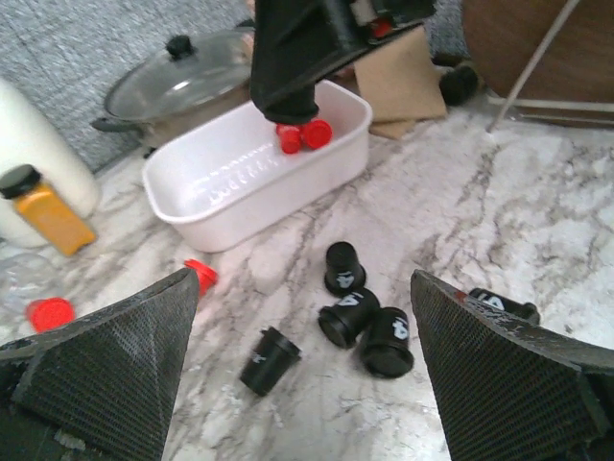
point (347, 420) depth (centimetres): 25.3
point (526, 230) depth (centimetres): 32.1
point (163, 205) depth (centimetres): 39.6
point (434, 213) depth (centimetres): 35.8
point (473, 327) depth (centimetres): 9.3
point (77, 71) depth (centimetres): 56.9
